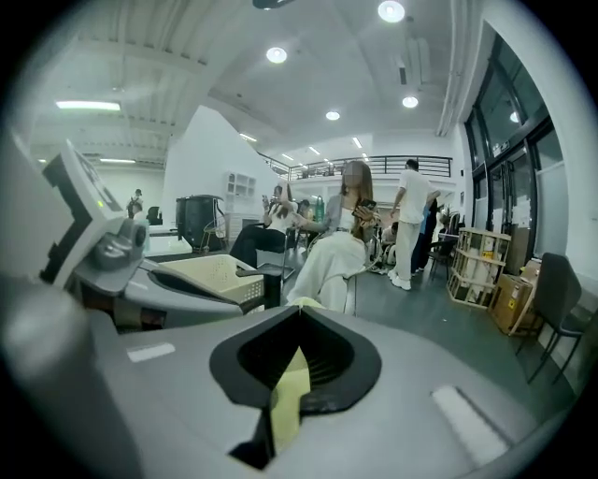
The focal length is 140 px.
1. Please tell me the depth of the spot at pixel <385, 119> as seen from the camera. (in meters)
Approximately 3.783 m.
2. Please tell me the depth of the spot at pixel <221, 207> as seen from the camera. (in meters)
Approximately 2.622 m.
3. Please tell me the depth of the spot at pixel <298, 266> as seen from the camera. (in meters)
Approximately 2.217 m.
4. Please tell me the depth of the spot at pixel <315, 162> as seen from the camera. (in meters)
Approximately 6.340 m.
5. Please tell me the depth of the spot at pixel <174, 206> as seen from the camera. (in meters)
Approximately 2.121 m.
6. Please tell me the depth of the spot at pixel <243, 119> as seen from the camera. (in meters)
Approximately 4.718 m.
